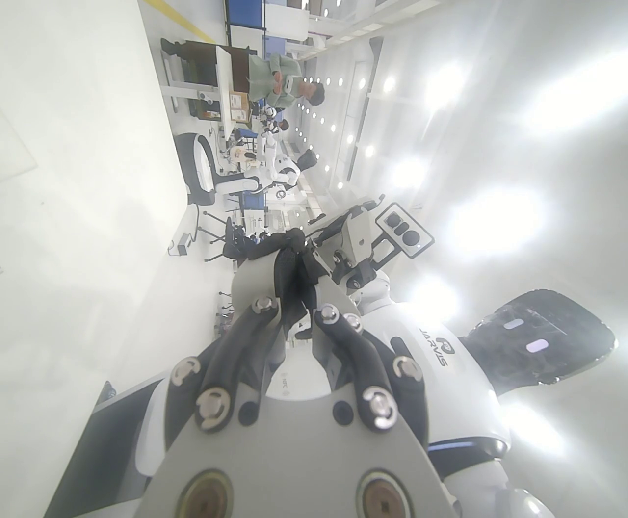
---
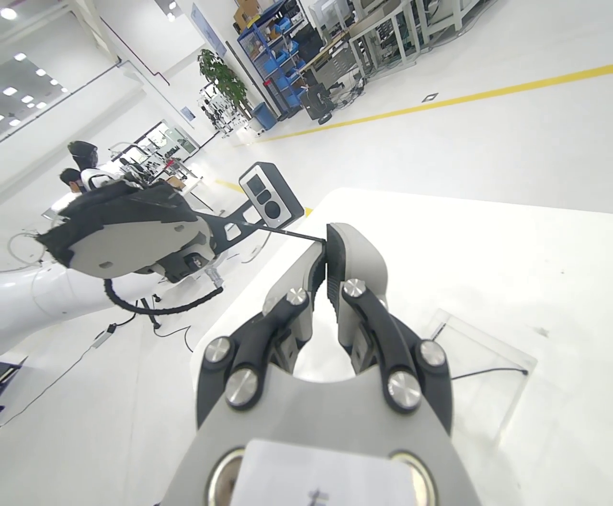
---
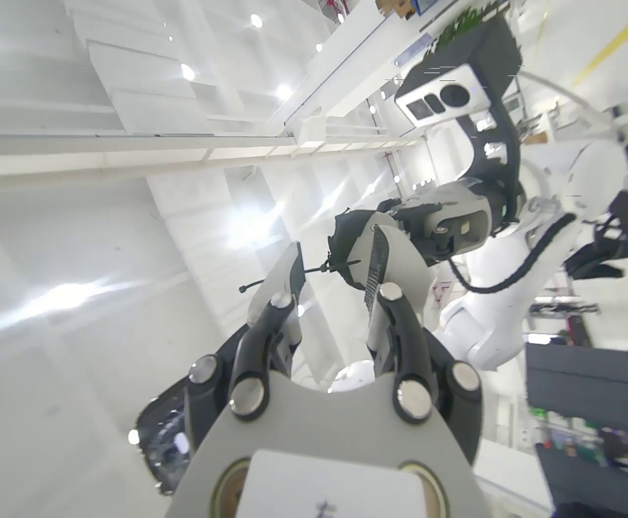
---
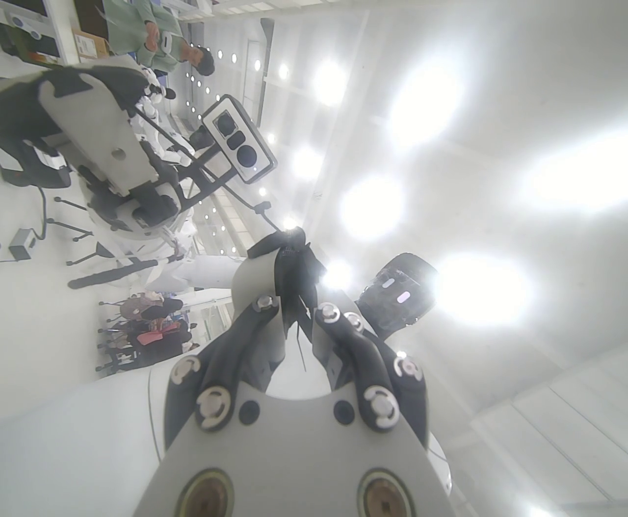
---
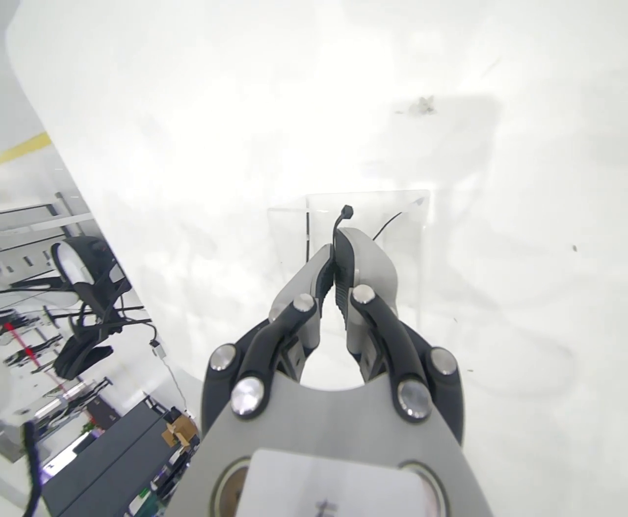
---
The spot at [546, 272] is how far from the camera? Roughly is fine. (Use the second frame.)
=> 27 cm
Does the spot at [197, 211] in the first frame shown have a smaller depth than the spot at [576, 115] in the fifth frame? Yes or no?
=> no
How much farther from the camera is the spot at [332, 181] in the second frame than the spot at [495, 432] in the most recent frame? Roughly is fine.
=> 197 cm
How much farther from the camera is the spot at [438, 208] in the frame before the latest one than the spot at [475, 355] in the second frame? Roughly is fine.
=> 247 cm
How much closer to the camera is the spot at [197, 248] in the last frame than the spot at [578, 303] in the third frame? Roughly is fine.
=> 418 cm
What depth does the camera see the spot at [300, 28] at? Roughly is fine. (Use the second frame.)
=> 386 cm
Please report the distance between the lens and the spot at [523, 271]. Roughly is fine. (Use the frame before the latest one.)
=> 217 cm
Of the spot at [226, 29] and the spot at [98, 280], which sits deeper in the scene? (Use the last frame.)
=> the spot at [98, 280]
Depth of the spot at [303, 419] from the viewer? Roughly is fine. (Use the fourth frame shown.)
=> 6 cm
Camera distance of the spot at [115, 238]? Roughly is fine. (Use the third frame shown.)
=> 281 cm
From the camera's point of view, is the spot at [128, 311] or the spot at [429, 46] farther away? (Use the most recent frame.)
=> the spot at [128, 311]
